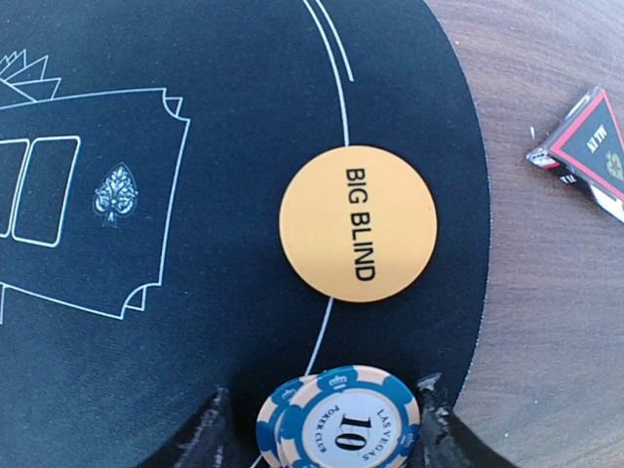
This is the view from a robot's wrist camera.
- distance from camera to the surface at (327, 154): 102 millimeters
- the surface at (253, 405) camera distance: 94 millimeters
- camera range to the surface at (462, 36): 117 millimeters
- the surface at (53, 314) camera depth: 97 millimeters
